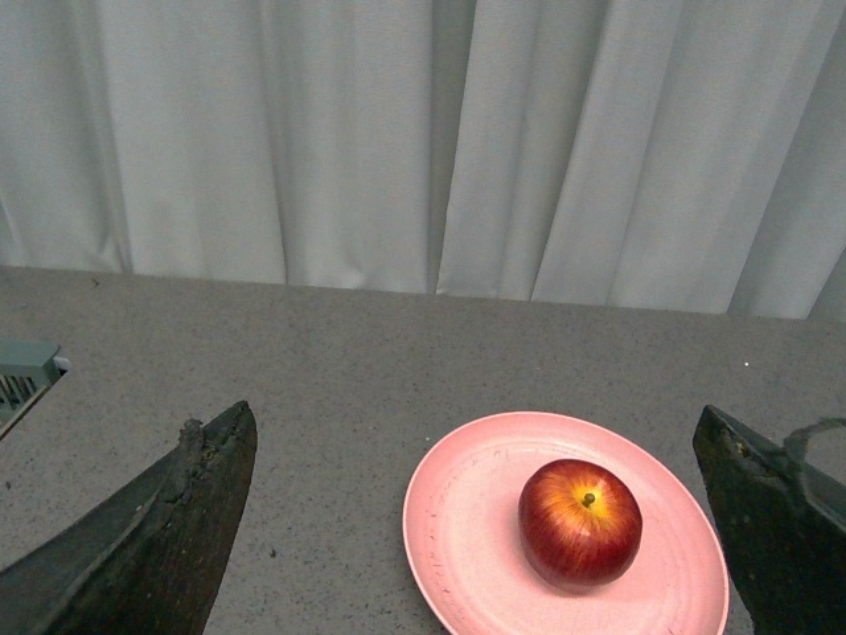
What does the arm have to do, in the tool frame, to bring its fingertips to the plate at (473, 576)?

right by 2.6 centimetres, down by 26.6 centimetres, forward by 15.0 centimetres

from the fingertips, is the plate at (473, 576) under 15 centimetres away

no

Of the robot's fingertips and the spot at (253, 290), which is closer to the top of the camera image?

the spot at (253, 290)

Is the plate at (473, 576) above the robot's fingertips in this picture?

no

